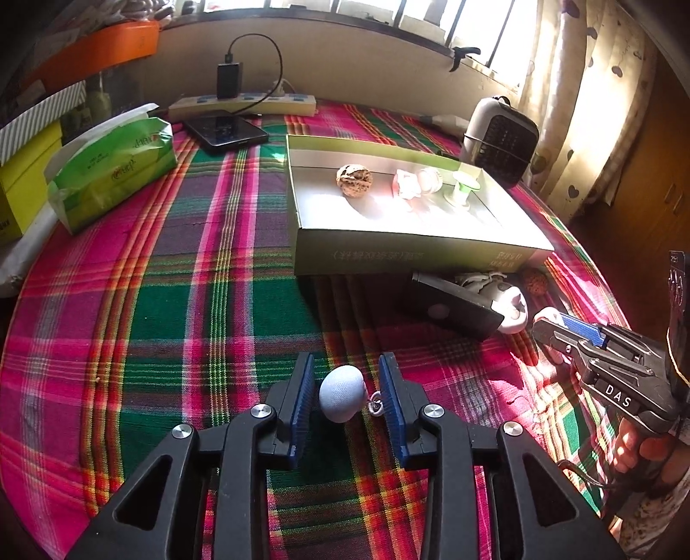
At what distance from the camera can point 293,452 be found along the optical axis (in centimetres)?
6.5

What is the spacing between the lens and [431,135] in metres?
0.458

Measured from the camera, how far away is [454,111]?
52.9 cm

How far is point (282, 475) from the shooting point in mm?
94

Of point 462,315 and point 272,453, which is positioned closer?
point 272,453

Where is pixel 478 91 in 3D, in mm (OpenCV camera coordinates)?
(353, -529, 481)

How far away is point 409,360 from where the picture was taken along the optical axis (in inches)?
5.57

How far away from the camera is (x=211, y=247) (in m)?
0.160

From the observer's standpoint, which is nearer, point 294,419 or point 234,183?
point 294,419

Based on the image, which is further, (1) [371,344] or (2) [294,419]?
(1) [371,344]

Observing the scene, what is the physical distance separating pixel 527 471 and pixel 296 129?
39.7cm

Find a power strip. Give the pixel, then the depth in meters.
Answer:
[242, 103], 0.322 meters

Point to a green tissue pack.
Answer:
(112,172)

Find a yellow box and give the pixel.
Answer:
(22, 181)

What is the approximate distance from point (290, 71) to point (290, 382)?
0.590 m

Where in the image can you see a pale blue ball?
[341,394]

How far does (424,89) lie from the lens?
0.478 meters

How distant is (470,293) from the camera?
149mm

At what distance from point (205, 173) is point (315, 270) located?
164 mm

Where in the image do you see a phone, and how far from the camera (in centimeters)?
[224,129], 26.5 centimeters

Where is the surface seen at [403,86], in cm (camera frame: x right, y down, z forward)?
(13.7, -47.9, 46.9)

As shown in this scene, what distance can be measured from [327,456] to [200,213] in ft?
0.611
